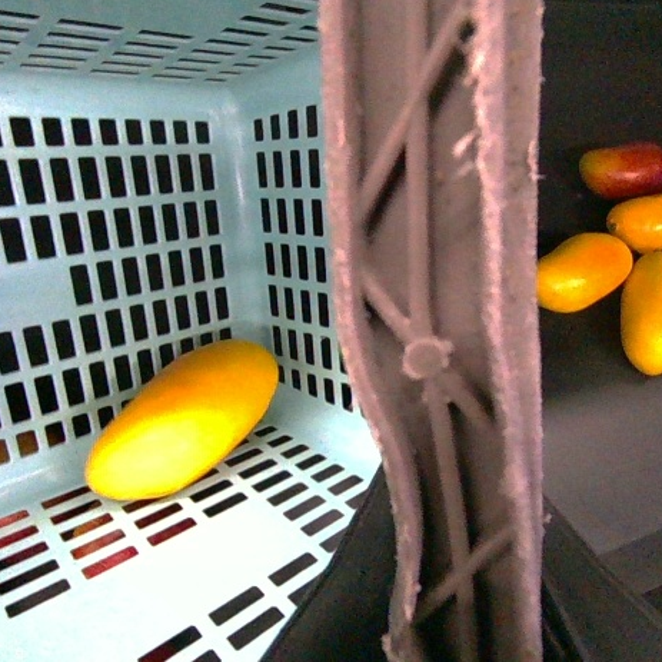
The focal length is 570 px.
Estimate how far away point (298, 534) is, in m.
0.26
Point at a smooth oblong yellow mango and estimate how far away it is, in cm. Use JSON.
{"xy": [199, 408], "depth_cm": 28.8}
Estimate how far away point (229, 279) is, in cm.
34.0
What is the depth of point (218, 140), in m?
0.32
